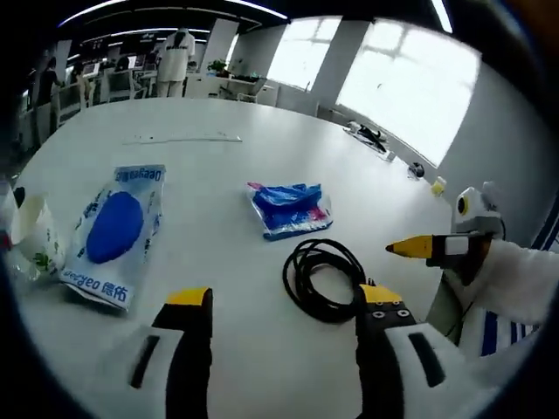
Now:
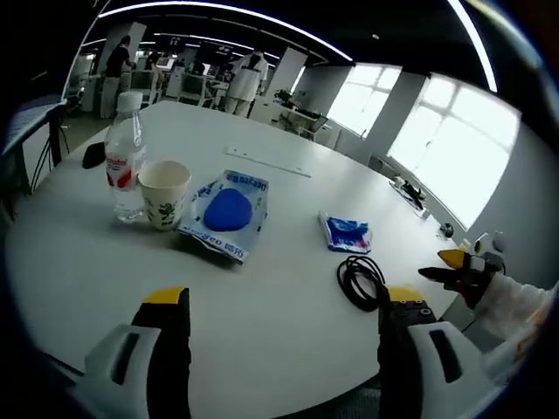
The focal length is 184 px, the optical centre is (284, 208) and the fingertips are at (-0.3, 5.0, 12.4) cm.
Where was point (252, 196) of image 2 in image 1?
[144, 194]
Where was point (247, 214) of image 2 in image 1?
[137, 223]
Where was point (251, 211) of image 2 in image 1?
[143, 217]
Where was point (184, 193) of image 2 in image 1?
[48, 231]
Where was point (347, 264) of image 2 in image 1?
[295, 257]
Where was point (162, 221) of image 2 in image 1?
[48, 272]
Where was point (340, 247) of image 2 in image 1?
[283, 231]
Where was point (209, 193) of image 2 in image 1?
[95, 209]
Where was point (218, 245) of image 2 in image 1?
[95, 289]
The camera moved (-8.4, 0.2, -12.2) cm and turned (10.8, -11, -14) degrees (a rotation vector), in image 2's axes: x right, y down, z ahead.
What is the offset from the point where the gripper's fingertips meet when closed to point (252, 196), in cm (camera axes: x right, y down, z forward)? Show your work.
In image 1: (144, 194)
Lens distortion: too large to triangulate
Estimated depth ≈ 35.8 cm
Right of the camera = (x − centre x) × depth / focal length = (252 − 284) × 35.8 / 184 = -6.2 cm
Down from the camera = (y − centre y) × depth / focal length = (196 − 208) × 35.8 / 184 = -2.3 cm
From the fingertips = (right, down, depth) − fingertips = (-6.2, -2.3, 35.8) − (-0.3, 5.0, 12.4) = (-5.9, -7.3, 23.4) cm
If I closed now, would that point be between the fingertips? no
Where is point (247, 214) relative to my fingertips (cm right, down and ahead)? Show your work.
In image 1: (137, 223)
Lens distortion: too large to triangulate
Estimated depth ≈ 31.7 cm
Right of the camera = (x − centre x) × depth / focal length = (247 − 284) × 31.7 / 184 = -6.4 cm
Down from the camera = (y − centre y) × depth / focal length = (214 − 208) × 31.7 / 184 = 1.0 cm
From the fingertips = (right, down, depth) − fingertips = (-6.4, 1.0, 31.7) − (-0.3, 5.0, 12.4) = (-6.1, -4.0, 19.3) cm
If I closed now, would that point be between the fingertips? no
